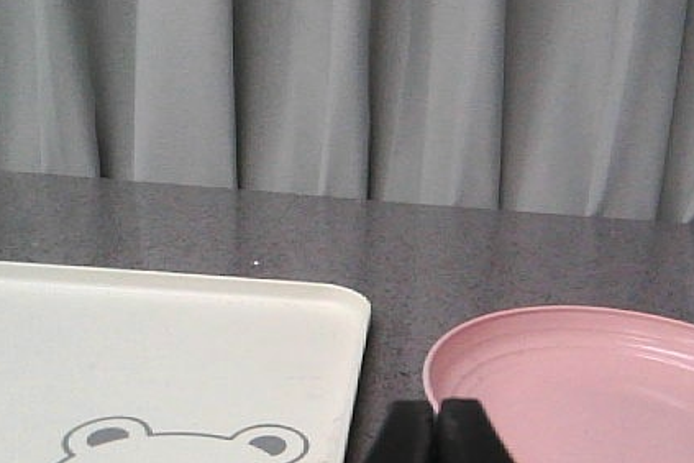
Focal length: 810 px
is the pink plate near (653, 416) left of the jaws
no
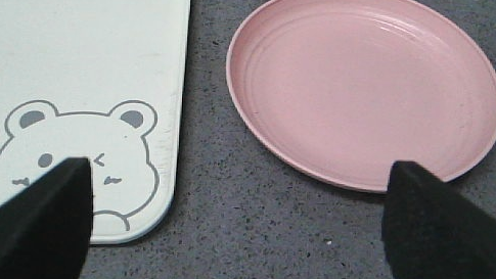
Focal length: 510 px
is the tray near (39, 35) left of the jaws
yes
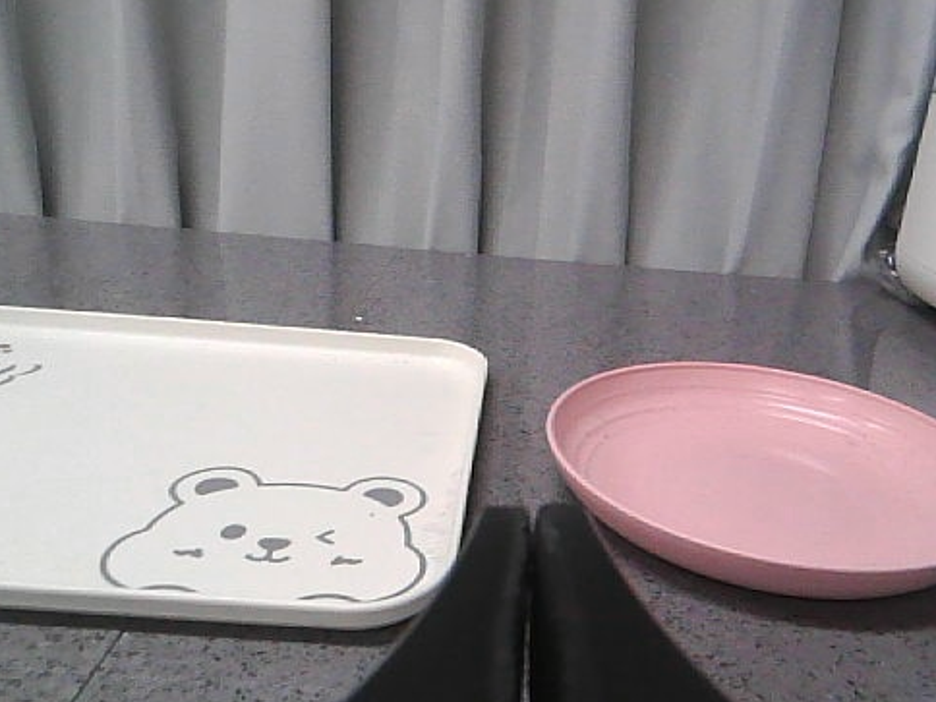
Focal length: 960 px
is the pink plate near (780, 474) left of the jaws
no
